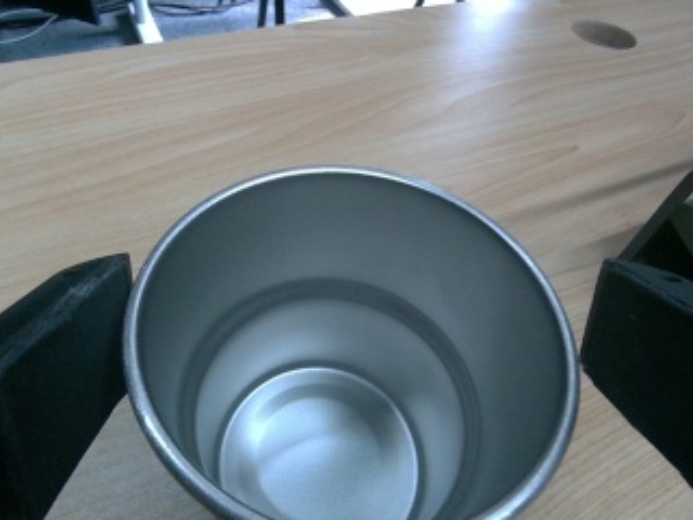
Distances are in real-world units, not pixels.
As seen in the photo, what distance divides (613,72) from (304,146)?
240mm

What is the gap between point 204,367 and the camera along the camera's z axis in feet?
0.38

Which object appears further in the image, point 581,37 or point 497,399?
point 581,37

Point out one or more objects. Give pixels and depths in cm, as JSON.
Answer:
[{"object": "steel cup", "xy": [349, 358], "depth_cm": 13.8}]

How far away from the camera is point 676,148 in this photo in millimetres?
286

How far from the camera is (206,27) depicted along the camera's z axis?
1513 millimetres

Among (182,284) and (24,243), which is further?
(24,243)

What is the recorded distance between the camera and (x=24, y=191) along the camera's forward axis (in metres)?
0.20

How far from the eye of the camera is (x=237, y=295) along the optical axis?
114 millimetres

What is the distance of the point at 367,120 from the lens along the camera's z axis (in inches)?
10.59

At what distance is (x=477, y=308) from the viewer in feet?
0.36

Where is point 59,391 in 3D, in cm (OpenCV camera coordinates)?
(-4.0, 1.8, 6.2)

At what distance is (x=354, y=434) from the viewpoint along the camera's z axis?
0.14 m

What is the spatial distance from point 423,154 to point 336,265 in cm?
15.1

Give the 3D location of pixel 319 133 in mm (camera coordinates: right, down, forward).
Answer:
(-15, -69, 256)

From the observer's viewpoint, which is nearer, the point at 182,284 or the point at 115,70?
the point at 182,284

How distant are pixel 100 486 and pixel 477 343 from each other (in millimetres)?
115
